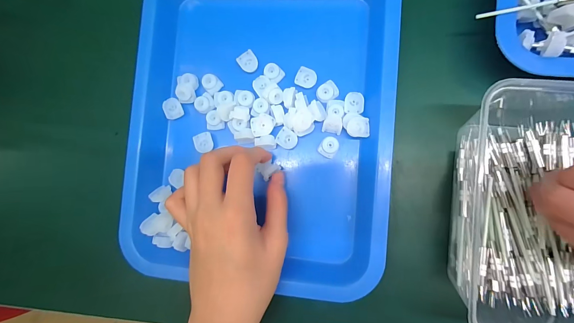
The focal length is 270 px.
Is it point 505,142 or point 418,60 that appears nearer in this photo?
point 505,142

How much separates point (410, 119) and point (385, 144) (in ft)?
0.16

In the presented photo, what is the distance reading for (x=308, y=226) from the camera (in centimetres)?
23.8

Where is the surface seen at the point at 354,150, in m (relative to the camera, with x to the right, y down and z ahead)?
(0.059, -0.010, 0.238)

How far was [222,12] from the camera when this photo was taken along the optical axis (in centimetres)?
26.6

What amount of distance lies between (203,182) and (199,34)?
16.1cm

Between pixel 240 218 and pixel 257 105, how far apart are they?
11.0 cm

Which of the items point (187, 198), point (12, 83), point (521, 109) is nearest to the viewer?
point (187, 198)

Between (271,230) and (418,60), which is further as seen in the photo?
(418,60)

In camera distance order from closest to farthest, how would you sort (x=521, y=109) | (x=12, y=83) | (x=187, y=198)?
(x=187, y=198)
(x=521, y=109)
(x=12, y=83)

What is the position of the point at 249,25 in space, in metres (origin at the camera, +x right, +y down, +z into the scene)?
(-0.039, -0.140, 0.273)

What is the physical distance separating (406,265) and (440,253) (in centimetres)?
2.9

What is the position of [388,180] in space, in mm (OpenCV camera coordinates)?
(79, 15, 209)

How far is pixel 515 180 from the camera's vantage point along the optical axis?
0.21 m

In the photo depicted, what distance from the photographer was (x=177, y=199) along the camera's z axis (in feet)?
0.68

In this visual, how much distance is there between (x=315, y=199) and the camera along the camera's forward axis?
0.24 meters

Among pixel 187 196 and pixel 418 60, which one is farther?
pixel 418 60

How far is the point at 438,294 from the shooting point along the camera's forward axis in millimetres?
226

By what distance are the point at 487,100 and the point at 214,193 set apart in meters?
0.19

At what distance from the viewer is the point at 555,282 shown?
200mm

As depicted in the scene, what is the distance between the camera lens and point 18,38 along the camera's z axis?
31.0cm

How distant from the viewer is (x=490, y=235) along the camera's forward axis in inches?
8.11

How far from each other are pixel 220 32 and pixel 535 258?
1.090ft
